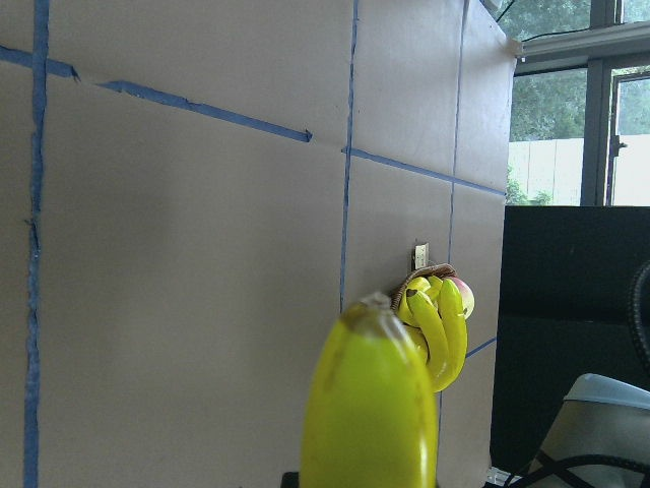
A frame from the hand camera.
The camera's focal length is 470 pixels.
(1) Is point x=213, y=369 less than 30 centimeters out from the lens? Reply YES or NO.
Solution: NO.
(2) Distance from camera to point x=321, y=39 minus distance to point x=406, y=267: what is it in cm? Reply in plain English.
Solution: Something like -23.9 centimeters.
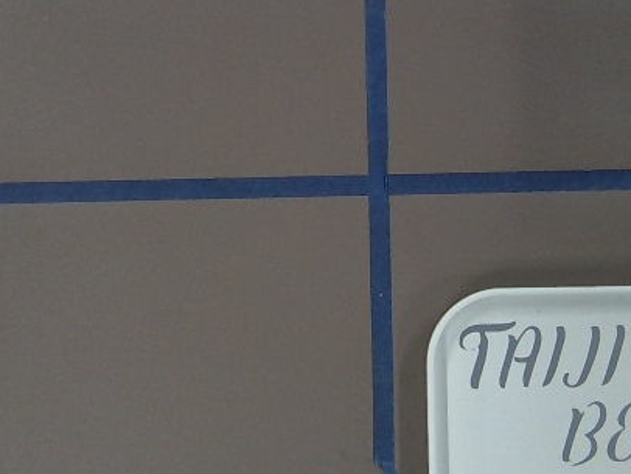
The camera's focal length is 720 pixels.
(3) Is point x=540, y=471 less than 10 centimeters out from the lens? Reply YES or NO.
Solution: NO.
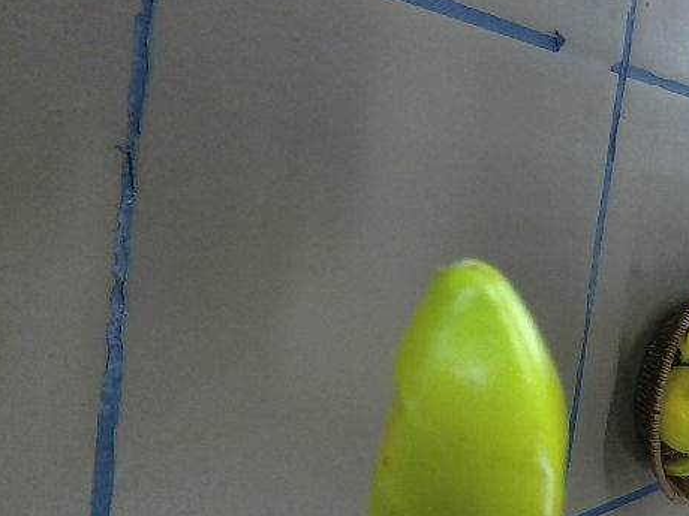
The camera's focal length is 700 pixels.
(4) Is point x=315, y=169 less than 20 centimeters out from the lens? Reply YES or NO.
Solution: NO.
